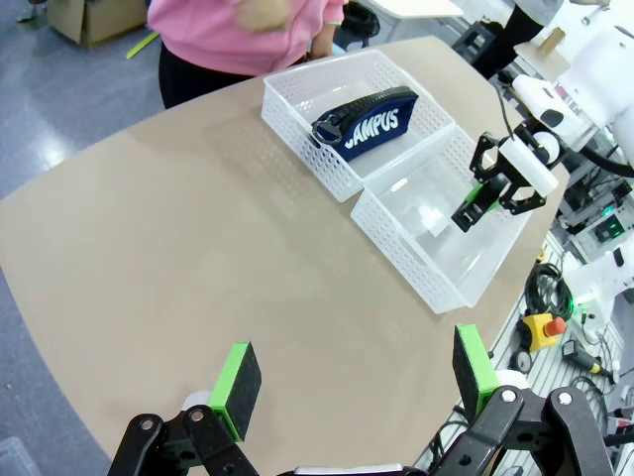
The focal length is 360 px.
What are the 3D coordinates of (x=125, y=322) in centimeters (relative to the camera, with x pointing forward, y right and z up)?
(35.1, -21.2, -8.7)

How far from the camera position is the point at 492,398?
0.279ft

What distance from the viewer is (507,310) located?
0.550m

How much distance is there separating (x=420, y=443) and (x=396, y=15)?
1110 millimetres

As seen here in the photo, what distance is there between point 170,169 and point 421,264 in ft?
1.174

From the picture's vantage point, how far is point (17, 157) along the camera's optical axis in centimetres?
122.8

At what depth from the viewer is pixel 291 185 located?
50.7 centimetres

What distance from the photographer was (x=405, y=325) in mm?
469

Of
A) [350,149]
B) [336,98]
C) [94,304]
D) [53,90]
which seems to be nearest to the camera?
[94,304]

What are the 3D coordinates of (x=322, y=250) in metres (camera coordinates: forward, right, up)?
(0.476, 0.006, -0.009)

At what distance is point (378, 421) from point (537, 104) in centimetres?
41.7

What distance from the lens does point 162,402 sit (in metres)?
0.330

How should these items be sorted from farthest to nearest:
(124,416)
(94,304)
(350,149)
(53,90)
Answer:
(53,90), (350,149), (94,304), (124,416)

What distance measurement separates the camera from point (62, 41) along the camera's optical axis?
1601 millimetres

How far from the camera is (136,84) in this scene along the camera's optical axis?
5.321 feet

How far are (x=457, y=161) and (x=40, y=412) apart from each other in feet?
4.828

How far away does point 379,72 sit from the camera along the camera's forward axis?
647 mm

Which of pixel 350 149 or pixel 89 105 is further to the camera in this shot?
pixel 89 105

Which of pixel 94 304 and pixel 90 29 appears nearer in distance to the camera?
pixel 94 304

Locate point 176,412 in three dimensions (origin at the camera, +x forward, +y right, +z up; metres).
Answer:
(0.329, -0.148, -0.176)

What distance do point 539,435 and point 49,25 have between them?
2.916 m

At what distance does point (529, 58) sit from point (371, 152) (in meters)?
1.940

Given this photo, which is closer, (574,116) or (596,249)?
(574,116)
